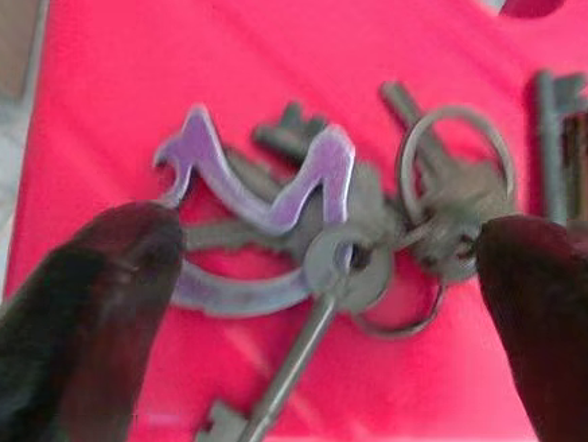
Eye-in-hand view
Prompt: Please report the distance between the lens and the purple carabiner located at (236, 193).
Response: 125 millimetres

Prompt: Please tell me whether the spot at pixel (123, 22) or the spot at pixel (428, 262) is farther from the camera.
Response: the spot at pixel (123, 22)

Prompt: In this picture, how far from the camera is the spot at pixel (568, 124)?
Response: 138 millimetres

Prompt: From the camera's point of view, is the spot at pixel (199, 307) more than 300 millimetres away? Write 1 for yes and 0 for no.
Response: 0

